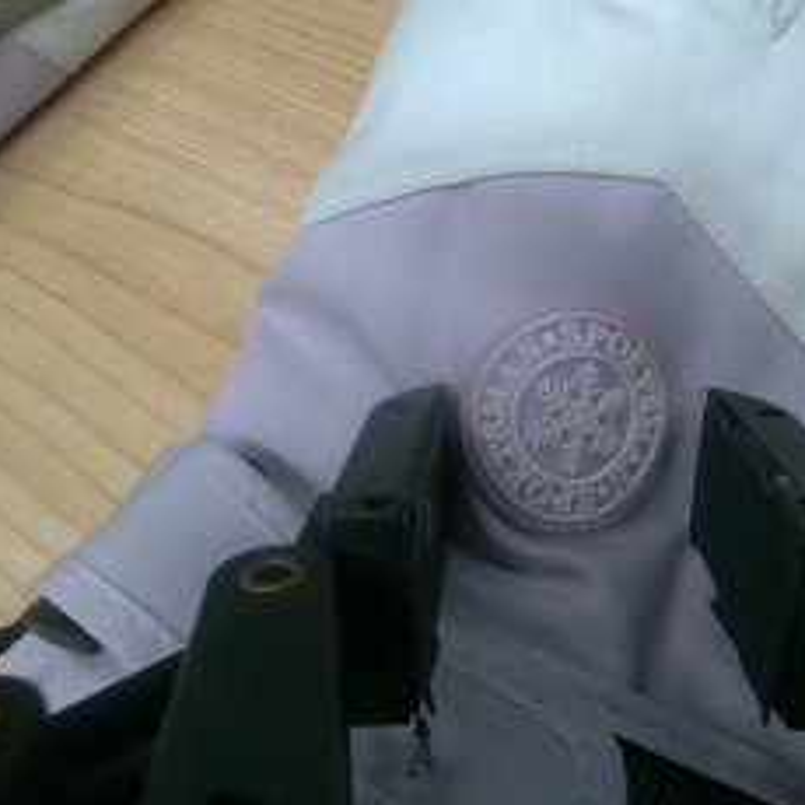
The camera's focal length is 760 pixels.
Suppose you tipped the photo onto its side so its top edge faced right. Which of the lilac-and-white glove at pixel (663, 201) or the round badge would sit nearer the right edge?
Answer:
the lilac-and-white glove
If one sentence says the round badge is not left of centre and another says the round badge is not right of centre, which sentence is wrong, the first or the second?
Answer:
the second
Rotate this image 180 degrees: would the round badge then appear lower than the lilac-and-white glove?
Answer:
no
